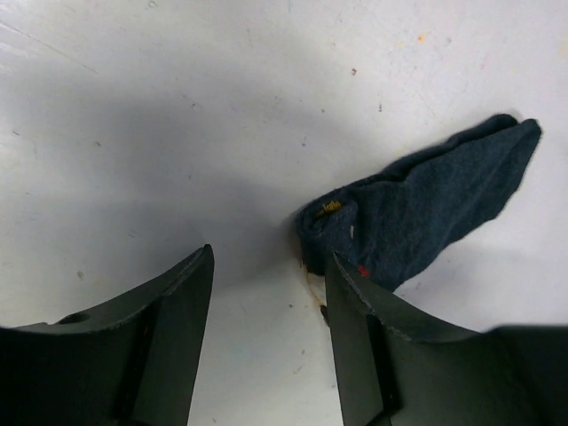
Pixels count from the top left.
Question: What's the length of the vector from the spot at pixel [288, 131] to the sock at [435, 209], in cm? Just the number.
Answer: 10.7

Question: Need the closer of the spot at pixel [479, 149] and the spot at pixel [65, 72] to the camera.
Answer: spot at pixel [65, 72]

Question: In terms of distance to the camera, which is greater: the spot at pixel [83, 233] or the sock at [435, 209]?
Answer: sock at [435, 209]

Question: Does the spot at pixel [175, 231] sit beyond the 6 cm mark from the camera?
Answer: yes

